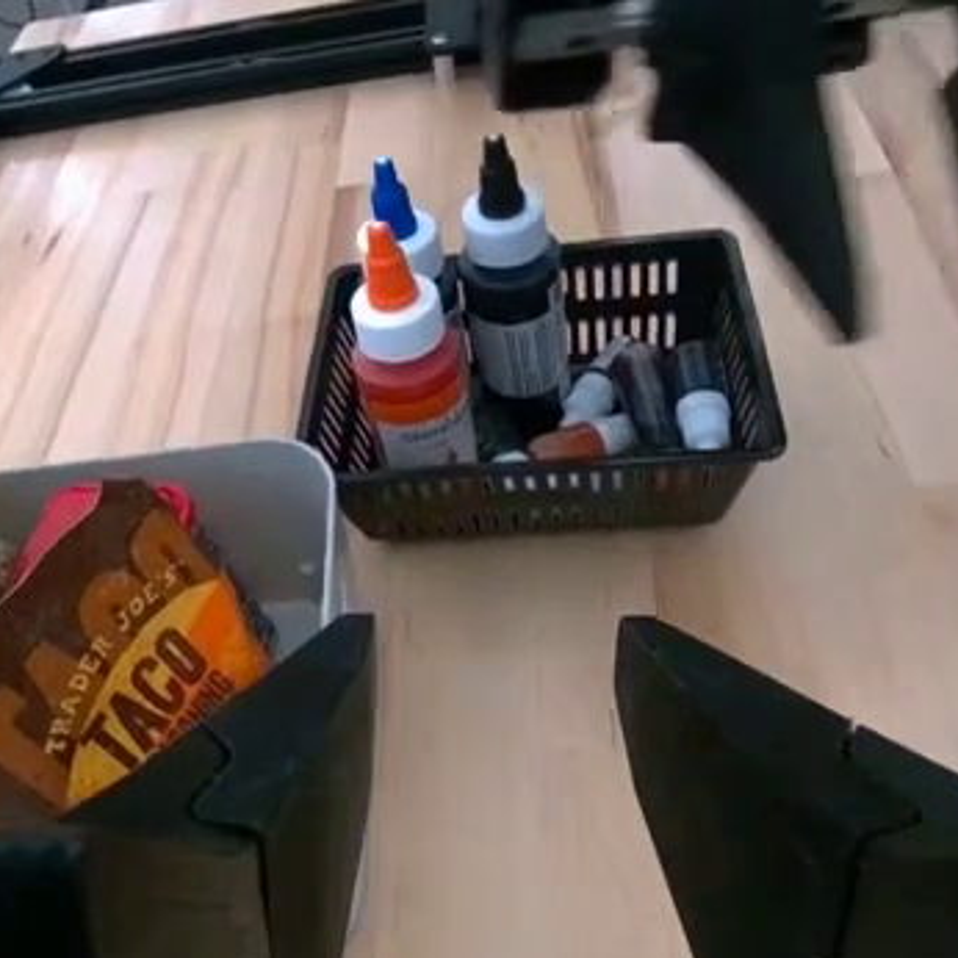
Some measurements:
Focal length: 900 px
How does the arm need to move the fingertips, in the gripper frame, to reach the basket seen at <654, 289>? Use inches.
Right 3.0 in, then up 0.7 in, then forward 9.8 in
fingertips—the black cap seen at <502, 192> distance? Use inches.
Approximately 7.9 in
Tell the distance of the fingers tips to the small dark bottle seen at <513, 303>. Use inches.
Approximately 8.0 in
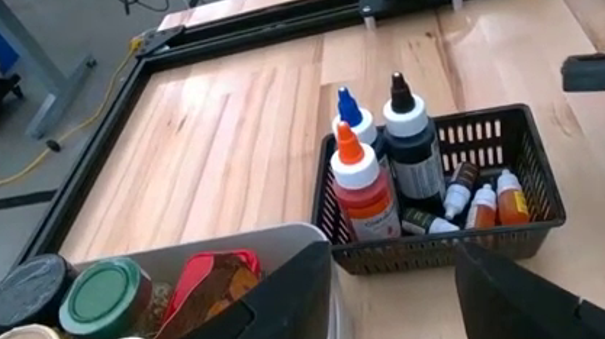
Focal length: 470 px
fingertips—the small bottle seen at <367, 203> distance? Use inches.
Approximately 7.1 in
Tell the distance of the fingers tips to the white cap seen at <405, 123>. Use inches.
Approximately 7.7 in
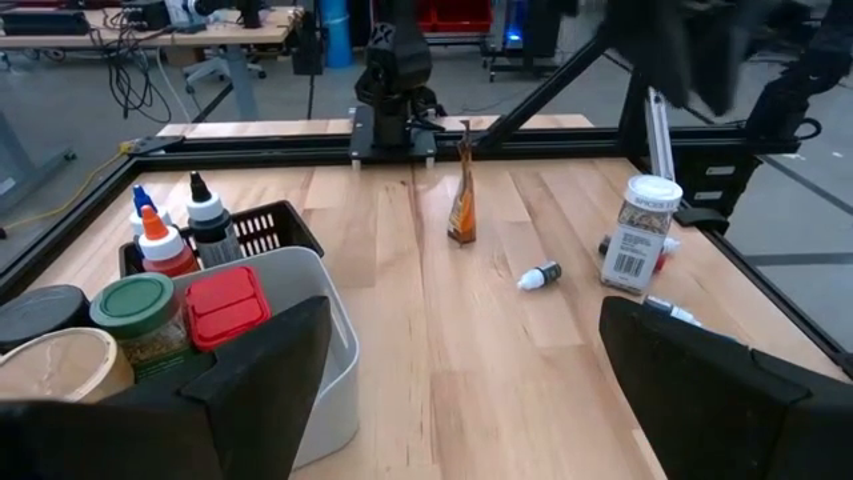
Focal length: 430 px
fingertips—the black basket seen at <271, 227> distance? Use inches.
Approximately 15.1 in
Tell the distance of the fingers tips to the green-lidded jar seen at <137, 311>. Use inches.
Approximately 8.7 in
